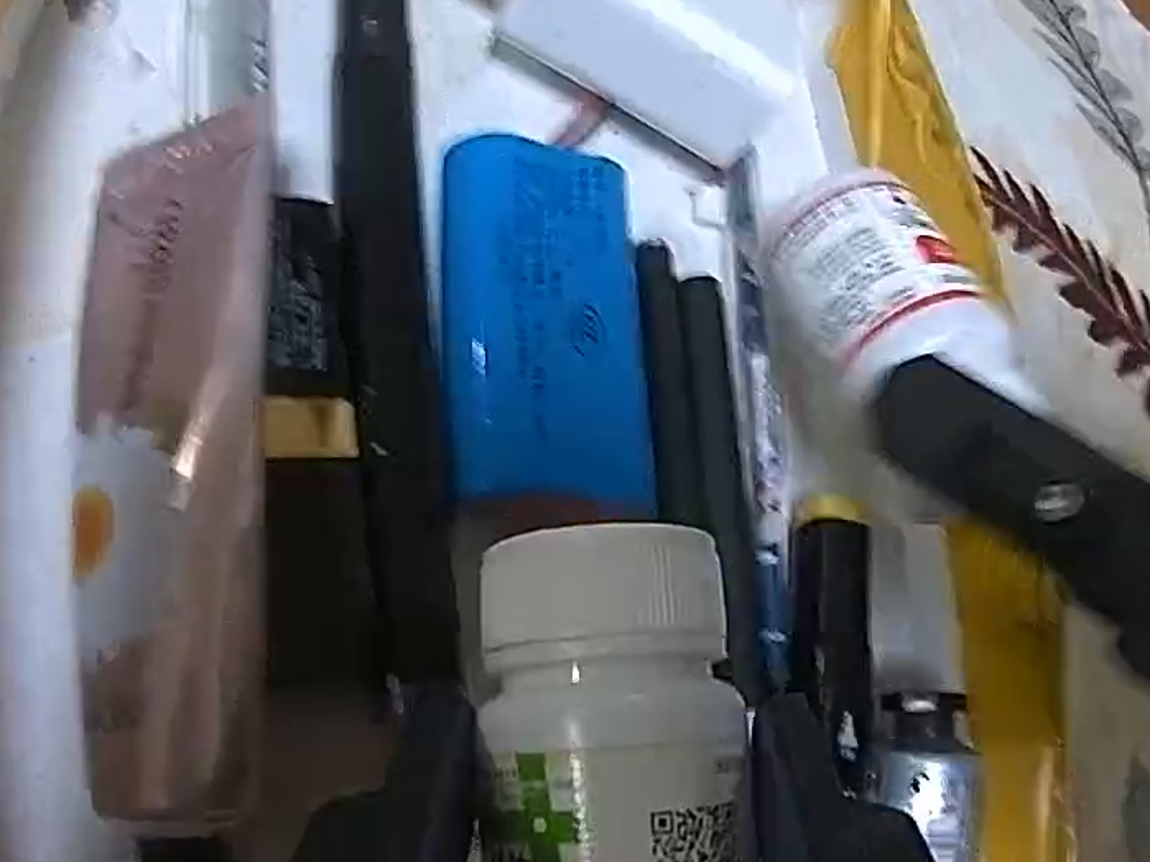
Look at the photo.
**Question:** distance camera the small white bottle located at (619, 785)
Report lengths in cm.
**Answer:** around 10.4cm

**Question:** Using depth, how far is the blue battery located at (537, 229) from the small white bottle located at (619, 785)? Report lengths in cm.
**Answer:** around 9.6cm

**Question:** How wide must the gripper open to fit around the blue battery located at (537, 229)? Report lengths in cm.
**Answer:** around 3.3cm

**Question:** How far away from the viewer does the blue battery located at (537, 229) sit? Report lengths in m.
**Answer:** around 0.165m

